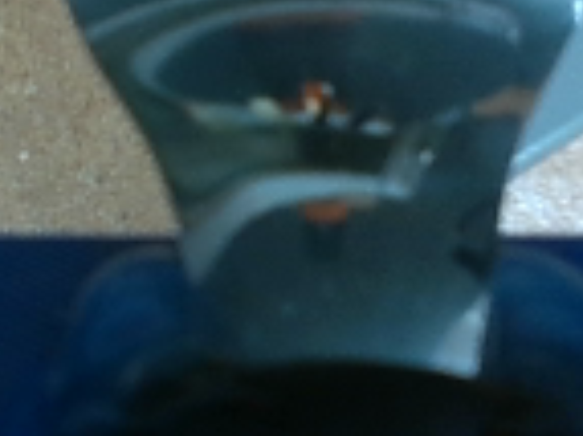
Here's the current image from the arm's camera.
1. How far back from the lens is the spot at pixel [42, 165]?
Approximately 27.5 centimeters.
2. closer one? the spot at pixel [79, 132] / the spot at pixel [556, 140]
The spot at pixel [556, 140].
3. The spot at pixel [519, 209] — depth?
Approximately 28.0 centimeters.
